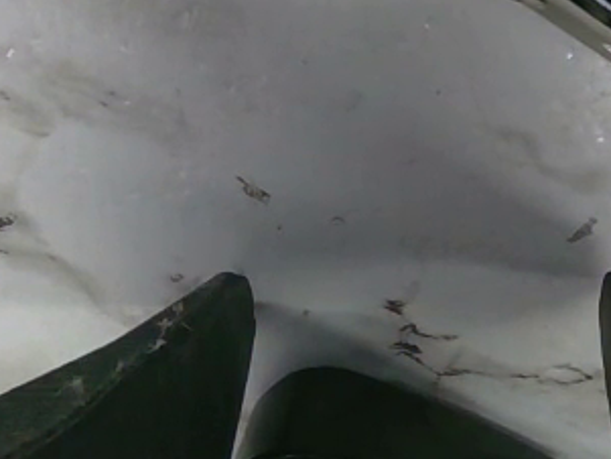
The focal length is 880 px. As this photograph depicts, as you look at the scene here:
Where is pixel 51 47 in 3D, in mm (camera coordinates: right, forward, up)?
(-36, 135, 26)

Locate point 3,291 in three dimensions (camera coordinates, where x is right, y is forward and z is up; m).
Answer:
(-0.050, 0.161, -0.010)

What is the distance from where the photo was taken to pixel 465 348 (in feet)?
0.533

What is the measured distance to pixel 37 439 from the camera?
0.279 ft

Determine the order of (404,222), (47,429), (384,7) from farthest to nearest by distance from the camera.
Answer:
(404,222) → (384,7) → (47,429)

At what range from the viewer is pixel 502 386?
0.167 metres

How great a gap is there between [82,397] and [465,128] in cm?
7.1

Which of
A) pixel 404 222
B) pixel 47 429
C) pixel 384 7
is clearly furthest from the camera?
pixel 404 222

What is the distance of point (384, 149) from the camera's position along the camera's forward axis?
14.0cm

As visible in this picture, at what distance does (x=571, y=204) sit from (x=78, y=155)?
79 mm

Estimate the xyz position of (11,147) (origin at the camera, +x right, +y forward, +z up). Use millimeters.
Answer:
(-44, 145, 13)

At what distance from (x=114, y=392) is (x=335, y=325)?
0.226 ft

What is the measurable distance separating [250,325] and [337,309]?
0.66 inches

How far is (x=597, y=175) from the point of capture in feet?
0.459

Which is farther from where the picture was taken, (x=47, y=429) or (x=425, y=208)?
(x=425, y=208)

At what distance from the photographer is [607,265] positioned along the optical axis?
15.0cm

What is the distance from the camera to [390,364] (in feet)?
0.543

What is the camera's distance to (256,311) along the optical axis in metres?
0.160

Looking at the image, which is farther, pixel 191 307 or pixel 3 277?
pixel 3 277

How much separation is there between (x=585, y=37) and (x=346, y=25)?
0.036m

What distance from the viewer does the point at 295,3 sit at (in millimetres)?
128
